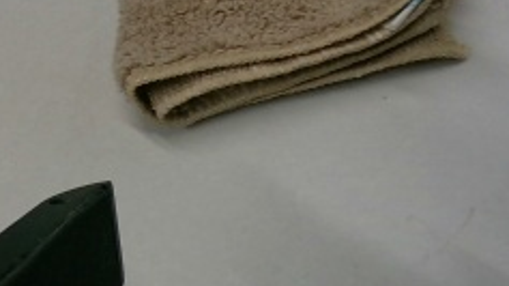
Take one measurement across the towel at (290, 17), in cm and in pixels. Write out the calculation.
True size ≈ 12.1 cm
Edges: (121, 17), (445, 17)
Size in pixels = 445 - 121 = 324 px
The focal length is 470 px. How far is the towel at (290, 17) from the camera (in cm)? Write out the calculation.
Distance = focal length · true size / size in pixels = 470 · 12.1 / 324 = 17.6 cm
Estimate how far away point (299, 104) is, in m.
0.17
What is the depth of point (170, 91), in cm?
15.8
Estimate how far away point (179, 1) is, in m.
0.18
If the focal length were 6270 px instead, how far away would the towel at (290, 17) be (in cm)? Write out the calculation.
Distance = focal length · true size / size in pixels = 6270 · 12.1 / 324 = 234.2 cm
